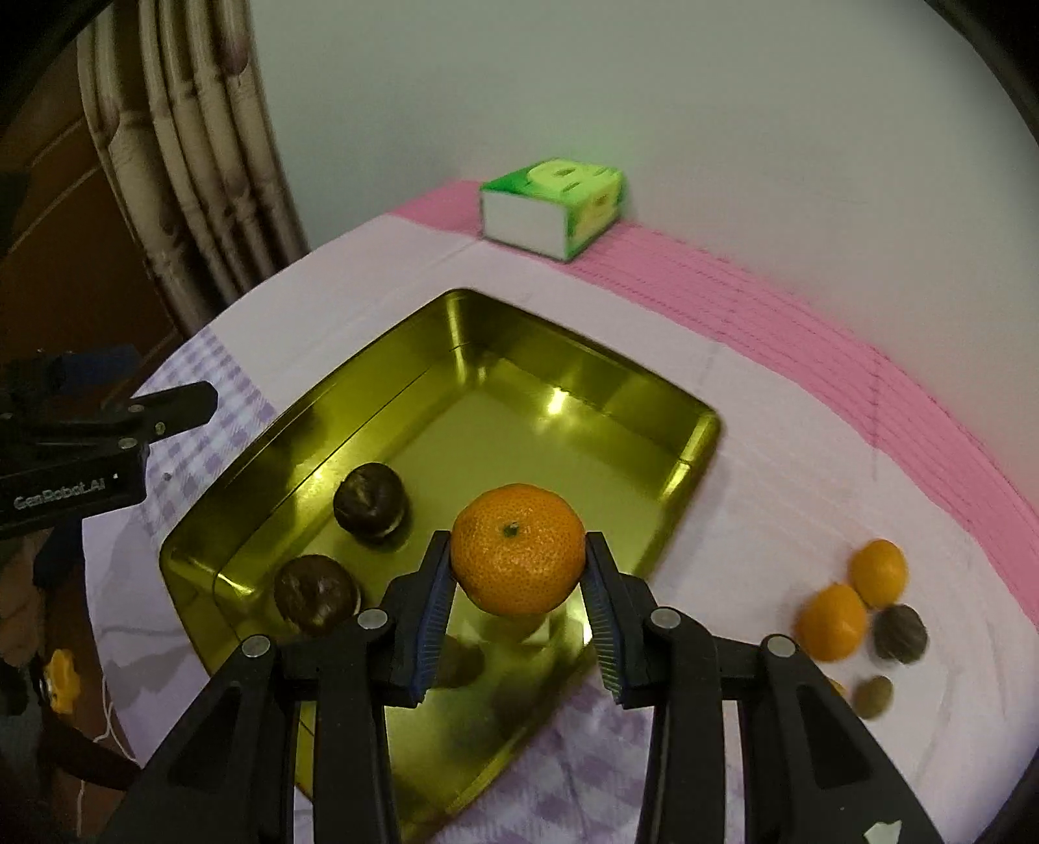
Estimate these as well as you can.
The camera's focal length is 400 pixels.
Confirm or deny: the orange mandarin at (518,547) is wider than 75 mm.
No.
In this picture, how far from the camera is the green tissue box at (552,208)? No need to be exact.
I'd say 30 cm.
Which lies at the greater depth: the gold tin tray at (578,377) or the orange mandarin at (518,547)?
Farther: the gold tin tray
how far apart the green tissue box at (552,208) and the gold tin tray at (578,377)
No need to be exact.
roughly 18 cm
